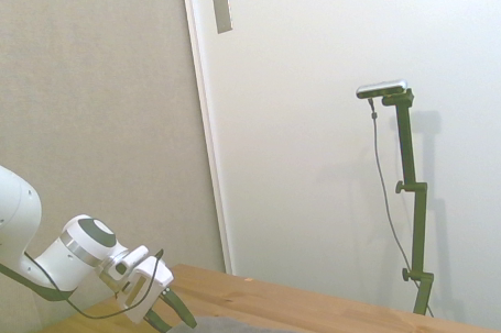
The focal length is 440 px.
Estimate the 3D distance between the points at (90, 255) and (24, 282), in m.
0.124
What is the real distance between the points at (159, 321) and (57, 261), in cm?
26.6
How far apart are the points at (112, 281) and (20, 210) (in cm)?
32.2
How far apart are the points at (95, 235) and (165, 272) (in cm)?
15.7
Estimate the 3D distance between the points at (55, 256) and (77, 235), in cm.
5.7
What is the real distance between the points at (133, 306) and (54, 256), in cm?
21.9
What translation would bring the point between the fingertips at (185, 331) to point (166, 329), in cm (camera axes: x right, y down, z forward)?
-4.5, 0.2, 2.7
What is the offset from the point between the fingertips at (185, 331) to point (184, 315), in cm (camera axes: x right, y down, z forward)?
0.3, -4.2, -3.8
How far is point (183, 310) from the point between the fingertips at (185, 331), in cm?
6.2
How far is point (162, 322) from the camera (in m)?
0.979
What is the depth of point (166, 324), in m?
0.981
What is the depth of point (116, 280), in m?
0.920
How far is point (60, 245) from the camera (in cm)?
84.2
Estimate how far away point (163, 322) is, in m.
0.980
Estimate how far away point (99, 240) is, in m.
0.849
